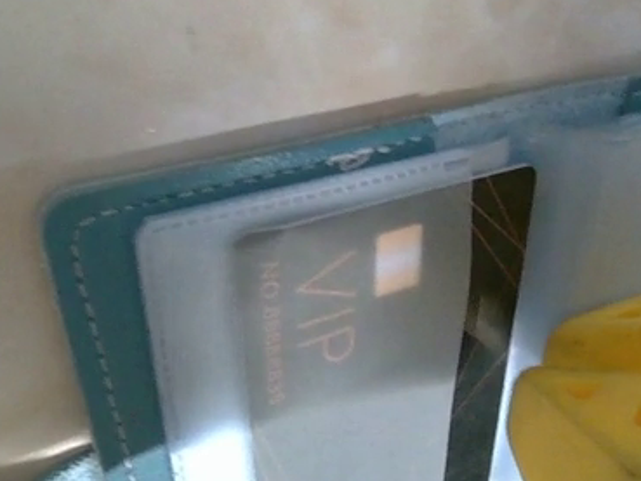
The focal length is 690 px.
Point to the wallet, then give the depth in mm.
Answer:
(91, 315), 89 mm

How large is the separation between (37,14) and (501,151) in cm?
7.1

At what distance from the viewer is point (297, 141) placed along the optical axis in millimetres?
98

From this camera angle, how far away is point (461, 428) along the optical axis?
5.25 inches

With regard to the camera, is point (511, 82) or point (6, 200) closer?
point (6, 200)

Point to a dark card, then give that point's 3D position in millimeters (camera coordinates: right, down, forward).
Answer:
[499,263], at (32, 4, 121)

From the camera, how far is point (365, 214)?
10.3cm

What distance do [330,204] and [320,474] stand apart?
50 millimetres

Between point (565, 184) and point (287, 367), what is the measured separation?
5.6cm

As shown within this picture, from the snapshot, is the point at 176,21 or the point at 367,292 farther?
the point at 367,292

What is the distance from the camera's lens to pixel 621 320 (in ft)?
0.39

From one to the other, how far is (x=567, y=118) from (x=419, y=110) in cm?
2.9

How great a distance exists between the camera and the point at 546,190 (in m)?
0.12

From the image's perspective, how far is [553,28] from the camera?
0.11m

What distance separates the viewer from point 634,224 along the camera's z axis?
12.6cm

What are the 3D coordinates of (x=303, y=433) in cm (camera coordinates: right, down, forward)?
(-0.3, 3.2, 11.3)

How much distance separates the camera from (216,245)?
9.3 cm

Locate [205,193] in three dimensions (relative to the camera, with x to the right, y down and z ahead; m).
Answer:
(-0.015, -0.006, 0.091)

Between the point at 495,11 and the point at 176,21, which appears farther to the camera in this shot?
the point at 495,11
